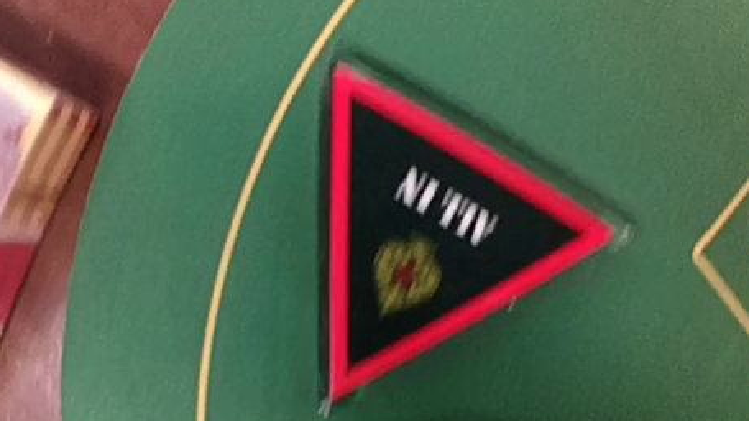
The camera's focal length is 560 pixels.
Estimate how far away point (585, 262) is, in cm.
11.0
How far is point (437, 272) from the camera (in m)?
0.100
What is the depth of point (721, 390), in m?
0.111
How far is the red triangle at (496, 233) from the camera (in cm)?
10.5
